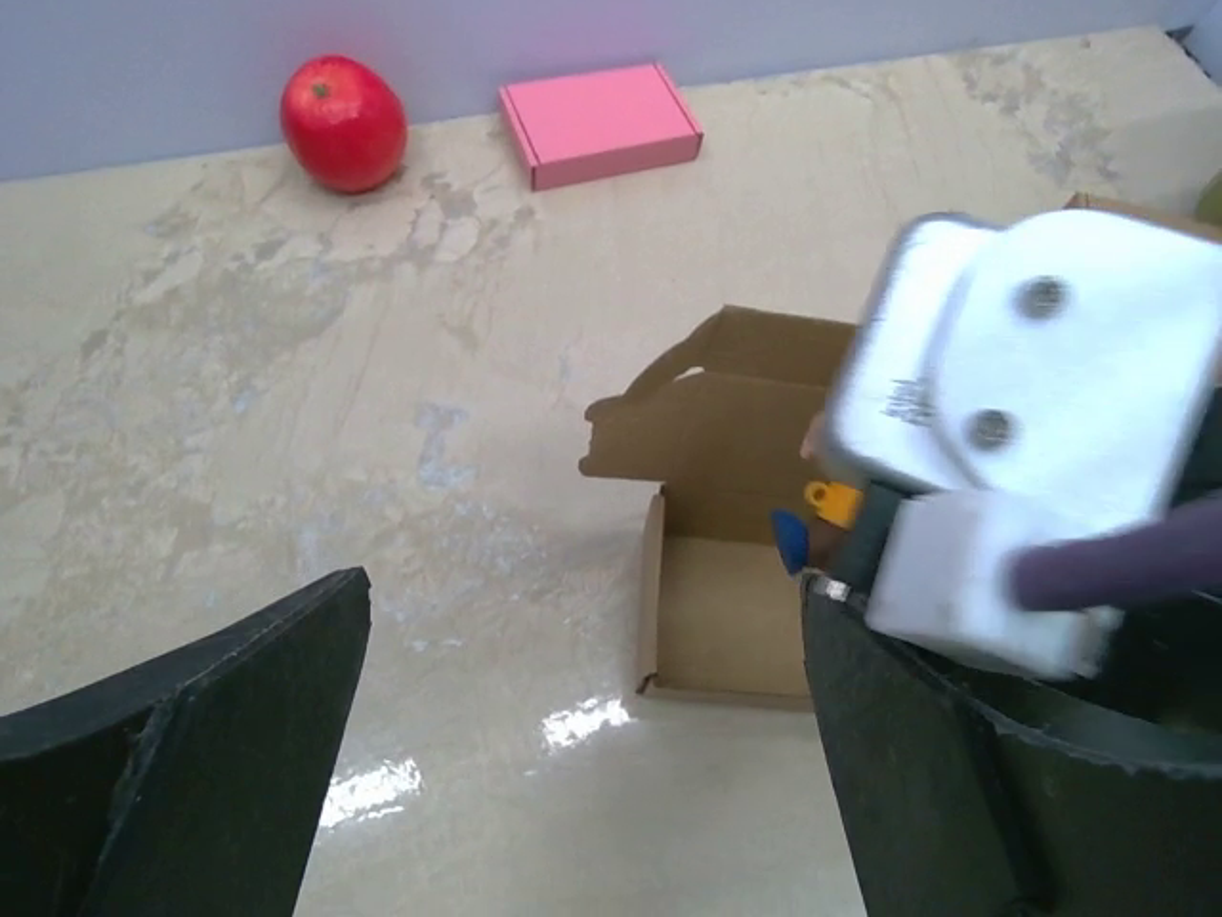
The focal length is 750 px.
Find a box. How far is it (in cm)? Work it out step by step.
Location: (608, 123)
Edges: (516, 139), (685, 106)
Apparent span = sqrt((685 - 516)^2 + (139 - 106)^2) = 172 px
True span: about 12.9 cm
Depth = focal length * true span / apparent span = 750 * 12.9 / 172 = 56.2 cm
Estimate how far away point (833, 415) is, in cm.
10.6
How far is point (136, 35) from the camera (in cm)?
43.5
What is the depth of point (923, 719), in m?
0.09
